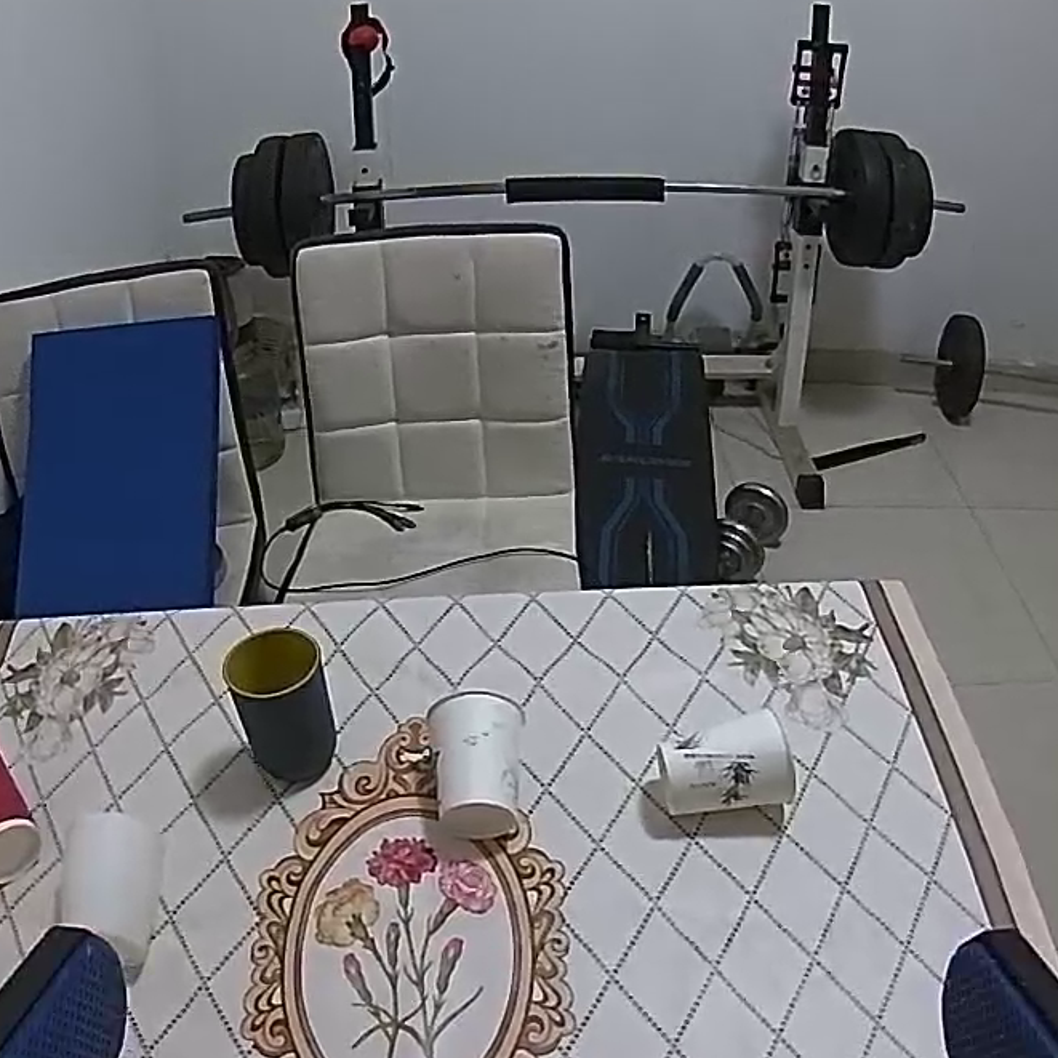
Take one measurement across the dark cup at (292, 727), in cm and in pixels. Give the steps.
Real size ≈ 12.2 cm
Edges: (261, 634), (311, 781)
Apparent size = √((311 − 261)² + (781 − 634)²) = 155 px
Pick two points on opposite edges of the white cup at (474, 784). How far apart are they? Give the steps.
Real size ≈ 10.9 cm
Edges: (474, 692), (474, 839)
Apparent size = 839 − 692 = 147 px
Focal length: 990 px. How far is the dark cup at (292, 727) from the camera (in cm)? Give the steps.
Distance from the camera = focal length × real size ÷ apparent size = 990 × 12.2 ÷ 155 = 77.9 cm
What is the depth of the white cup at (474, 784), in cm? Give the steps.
Distance from the camera = focal length × real size ÷ apparent size = 990 × 10.9 ÷ 147 = 73.4 cm
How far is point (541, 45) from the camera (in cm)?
208.6
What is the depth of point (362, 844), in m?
0.725
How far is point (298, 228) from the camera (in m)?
1.980
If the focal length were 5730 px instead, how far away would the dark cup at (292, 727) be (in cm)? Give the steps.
Distance from the camera = focal length × real size ÷ apparent size = 5730 × 12.2 ÷ 155 = 451.0 cm
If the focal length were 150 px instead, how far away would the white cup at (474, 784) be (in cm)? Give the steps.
Distance from the camera = focal length × real size ÷ apparent size = 150 × 10.9 ÷ 147 = 11.1 cm
